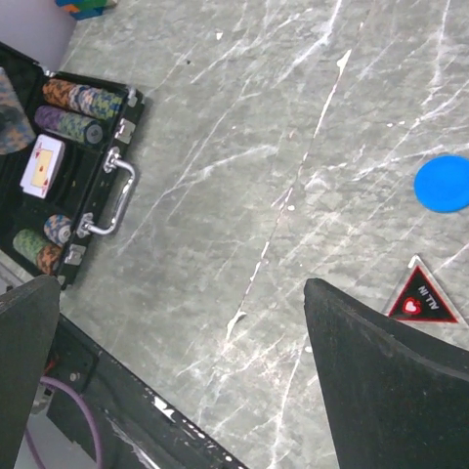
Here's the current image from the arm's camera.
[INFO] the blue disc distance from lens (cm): 36.1
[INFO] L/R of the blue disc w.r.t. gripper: right
